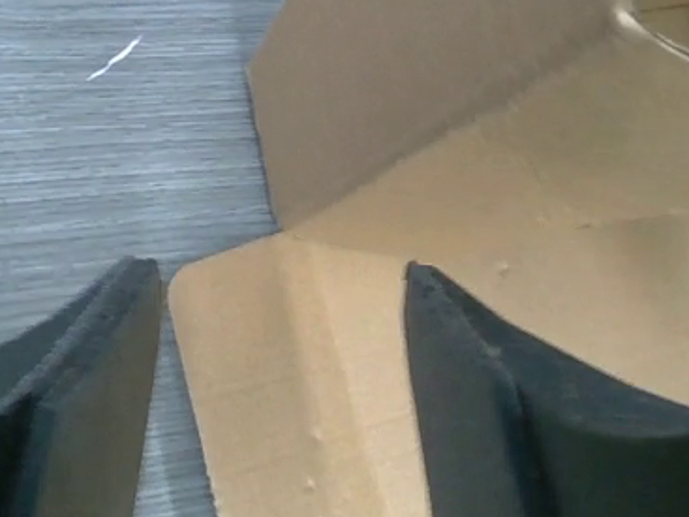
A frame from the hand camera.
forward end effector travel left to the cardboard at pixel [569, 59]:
0.2 inches
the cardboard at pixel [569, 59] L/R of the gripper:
right
